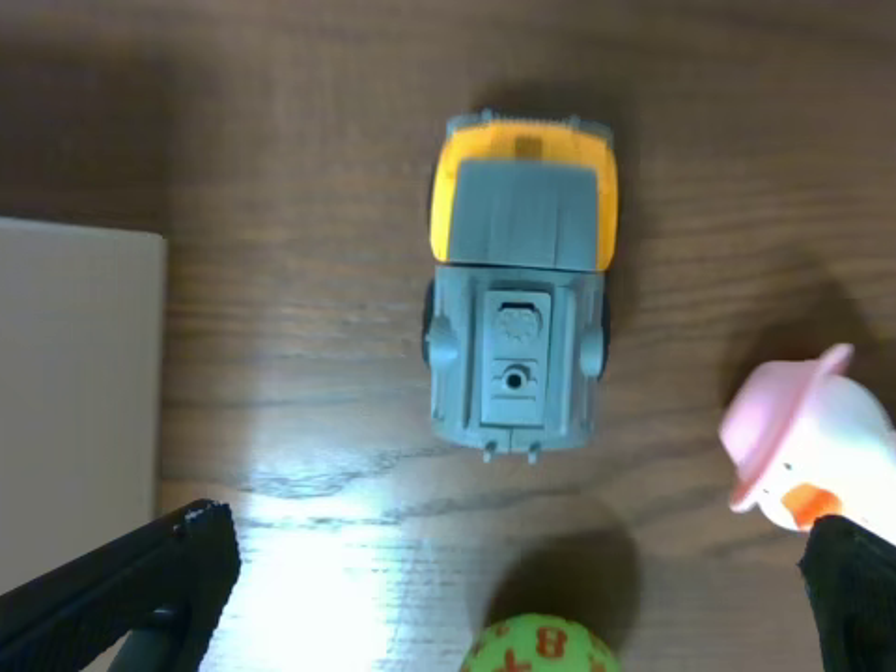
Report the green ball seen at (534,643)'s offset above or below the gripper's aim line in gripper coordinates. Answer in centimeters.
down by 10.9 centimeters
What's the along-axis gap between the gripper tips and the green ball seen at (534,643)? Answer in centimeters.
roughly 7.0 centimeters
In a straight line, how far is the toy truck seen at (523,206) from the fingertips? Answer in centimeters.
roughly 9.7 centimeters
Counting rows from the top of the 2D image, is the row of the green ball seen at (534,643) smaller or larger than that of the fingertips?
larger
